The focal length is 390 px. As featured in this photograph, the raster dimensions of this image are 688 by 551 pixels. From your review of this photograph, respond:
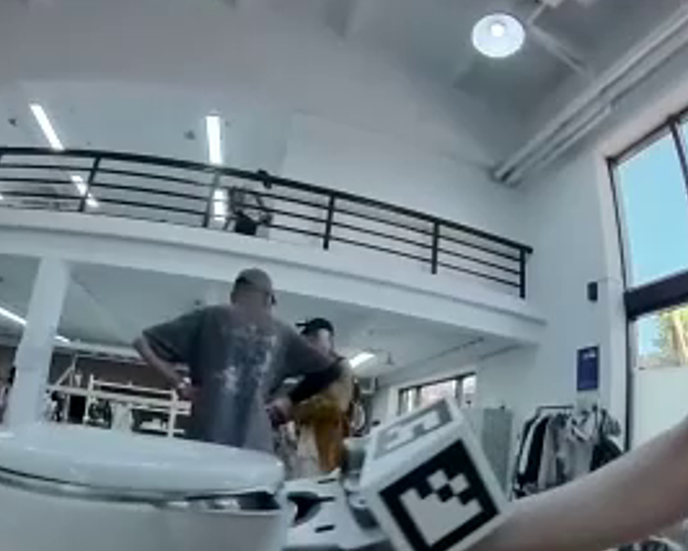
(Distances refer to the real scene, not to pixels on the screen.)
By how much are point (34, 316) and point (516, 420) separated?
5.450m

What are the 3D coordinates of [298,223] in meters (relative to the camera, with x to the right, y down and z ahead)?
(-0.522, -0.611, 4.656)

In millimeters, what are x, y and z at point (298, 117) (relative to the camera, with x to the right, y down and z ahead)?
(-589, -2116, 5286)

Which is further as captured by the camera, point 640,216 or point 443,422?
point 640,216

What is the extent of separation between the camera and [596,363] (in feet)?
11.771

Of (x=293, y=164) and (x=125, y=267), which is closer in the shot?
(x=125, y=267)

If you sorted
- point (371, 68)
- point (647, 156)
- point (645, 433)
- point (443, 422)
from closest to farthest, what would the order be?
1. point (443, 422)
2. point (645, 433)
3. point (647, 156)
4. point (371, 68)

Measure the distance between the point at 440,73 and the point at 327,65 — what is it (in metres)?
1.681

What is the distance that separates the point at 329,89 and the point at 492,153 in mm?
2437

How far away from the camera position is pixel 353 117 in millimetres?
5276

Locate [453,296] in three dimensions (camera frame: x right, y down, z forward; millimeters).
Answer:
(1225, 202, 4323)

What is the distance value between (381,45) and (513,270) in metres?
3.640

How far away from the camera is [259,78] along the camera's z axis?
16.660ft

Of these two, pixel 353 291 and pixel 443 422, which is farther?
pixel 353 291

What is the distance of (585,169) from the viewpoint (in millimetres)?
4456

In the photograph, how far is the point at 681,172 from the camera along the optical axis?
346.8cm

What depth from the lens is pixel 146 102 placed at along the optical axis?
579.5cm

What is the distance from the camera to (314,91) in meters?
5.213

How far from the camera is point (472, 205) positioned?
5.289 metres

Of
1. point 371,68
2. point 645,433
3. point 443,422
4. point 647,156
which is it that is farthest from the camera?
point 371,68

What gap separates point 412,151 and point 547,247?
7.146 feet

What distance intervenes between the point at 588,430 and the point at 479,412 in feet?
5.182

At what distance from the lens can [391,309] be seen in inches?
163.02
